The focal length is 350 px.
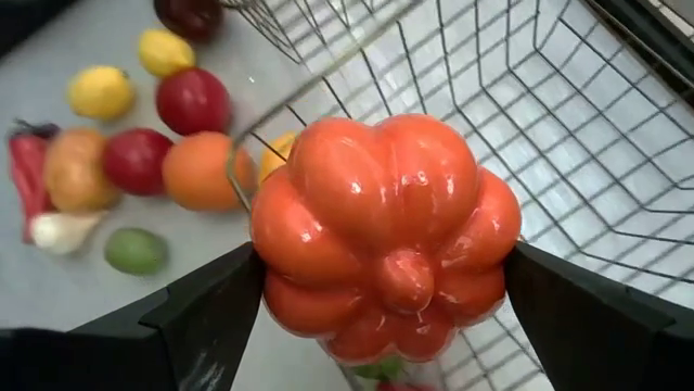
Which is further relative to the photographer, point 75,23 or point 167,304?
point 75,23

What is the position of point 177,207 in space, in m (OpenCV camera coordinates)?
(-0.183, 0.012, 0.370)

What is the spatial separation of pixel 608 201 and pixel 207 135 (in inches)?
13.32

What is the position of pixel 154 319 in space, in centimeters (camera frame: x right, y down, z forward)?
(-3.4, 2.1, 6.1)

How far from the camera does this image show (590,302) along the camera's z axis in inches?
2.80

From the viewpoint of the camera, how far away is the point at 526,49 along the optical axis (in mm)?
315

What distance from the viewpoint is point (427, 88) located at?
0.330 m

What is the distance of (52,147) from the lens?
1.216 feet

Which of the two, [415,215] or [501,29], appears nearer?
[415,215]

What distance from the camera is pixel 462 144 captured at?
0.306ft

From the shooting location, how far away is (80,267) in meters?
0.384

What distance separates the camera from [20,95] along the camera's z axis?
0.455m

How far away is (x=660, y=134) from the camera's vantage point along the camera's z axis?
0.914 ft

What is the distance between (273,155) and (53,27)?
16.24 inches

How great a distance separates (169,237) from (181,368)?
13.42 inches

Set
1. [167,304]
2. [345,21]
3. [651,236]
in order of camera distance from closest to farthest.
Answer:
[167,304]
[651,236]
[345,21]

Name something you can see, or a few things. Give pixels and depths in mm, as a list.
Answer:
- glossy orange-red lobed fruit [385,232]: 85 mm
